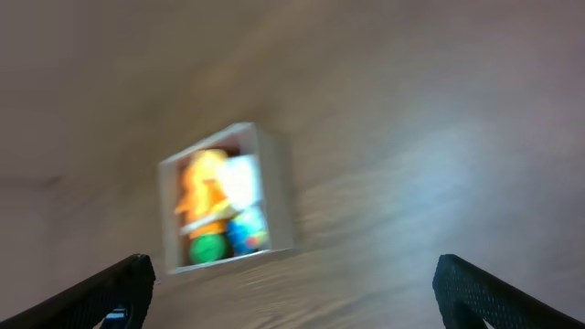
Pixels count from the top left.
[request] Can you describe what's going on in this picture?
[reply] A blurry view looks down on a brownish surface with a pale, open box holding several colourful items. Two dark gripper fingers poke in at the bottom corners, and the right side of the surface is bare with a soft sheen.
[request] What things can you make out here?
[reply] A pale box, colourful items inside it, a brownish surface, two dark gripper fingers
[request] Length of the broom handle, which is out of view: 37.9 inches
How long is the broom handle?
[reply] 37.9 inches
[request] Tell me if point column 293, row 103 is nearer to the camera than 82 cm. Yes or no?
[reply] Yes.
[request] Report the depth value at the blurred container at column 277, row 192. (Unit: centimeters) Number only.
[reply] 46.1
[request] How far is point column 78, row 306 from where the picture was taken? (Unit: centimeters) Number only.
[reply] 6.4
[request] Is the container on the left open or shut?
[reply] It is open at the top, so the things inside can be seen.
